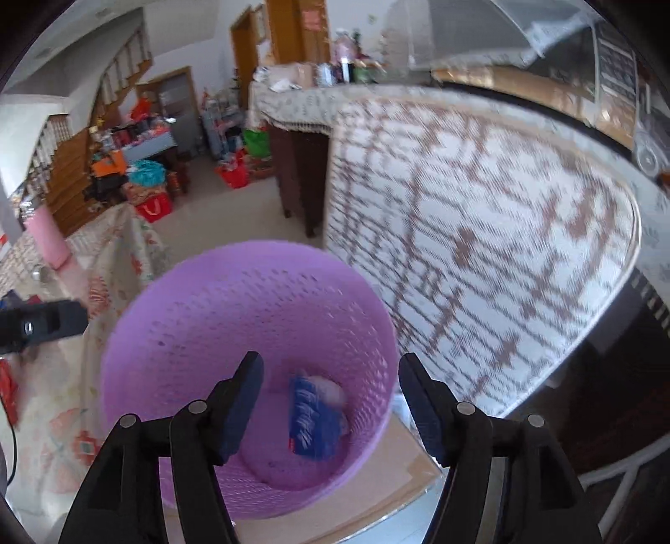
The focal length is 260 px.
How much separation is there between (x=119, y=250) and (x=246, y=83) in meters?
3.697

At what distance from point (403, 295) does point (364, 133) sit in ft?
0.743

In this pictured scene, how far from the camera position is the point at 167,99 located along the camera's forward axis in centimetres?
294.0

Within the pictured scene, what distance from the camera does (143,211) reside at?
6.640ft

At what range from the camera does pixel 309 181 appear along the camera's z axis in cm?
131.1

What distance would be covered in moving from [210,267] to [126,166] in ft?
9.435

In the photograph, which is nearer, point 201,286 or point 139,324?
point 139,324

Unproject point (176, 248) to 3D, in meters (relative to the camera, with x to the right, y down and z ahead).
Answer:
(-1.182, -0.306, 1.709)

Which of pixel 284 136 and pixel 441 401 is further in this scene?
pixel 284 136

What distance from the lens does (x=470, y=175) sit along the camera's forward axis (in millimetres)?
198

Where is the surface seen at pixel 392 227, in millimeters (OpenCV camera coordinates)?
(79, -77, 312)

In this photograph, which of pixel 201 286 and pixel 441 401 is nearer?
pixel 441 401

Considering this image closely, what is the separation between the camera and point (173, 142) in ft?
6.769

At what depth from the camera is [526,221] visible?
16.8 cm

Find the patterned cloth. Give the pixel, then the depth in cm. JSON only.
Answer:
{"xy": [481, 250], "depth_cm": 21.5}

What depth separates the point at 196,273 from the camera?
0.681ft

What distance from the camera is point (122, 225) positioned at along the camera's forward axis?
383 millimetres

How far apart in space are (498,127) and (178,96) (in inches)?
205.23
